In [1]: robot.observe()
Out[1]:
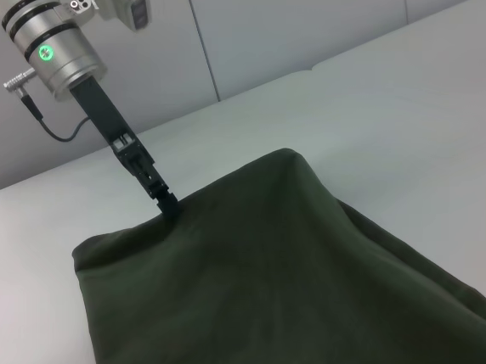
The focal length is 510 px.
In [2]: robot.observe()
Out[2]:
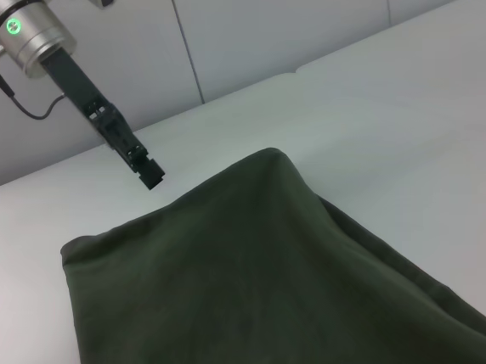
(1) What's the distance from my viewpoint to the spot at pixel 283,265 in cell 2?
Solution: Roughly 42.9 centimeters.
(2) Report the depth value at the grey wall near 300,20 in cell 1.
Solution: 88.9 centimeters from the camera.
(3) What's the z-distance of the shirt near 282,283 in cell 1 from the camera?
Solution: 41.1 centimeters.
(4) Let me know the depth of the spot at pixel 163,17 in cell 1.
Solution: Maybe 80.6 centimeters.
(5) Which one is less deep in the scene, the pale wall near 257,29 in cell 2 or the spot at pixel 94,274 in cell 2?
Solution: That would be the spot at pixel 94,274 in cell 2.
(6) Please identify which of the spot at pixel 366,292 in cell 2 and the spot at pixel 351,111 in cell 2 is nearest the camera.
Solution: That would be the spot at pixel 366,292 in cell 2.
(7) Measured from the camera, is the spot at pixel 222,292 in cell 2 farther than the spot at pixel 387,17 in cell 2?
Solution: no
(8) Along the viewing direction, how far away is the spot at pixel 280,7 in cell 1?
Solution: Close to 86.9 centimeters.
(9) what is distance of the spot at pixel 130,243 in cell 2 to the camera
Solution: Roughly 52.3 centimeters.
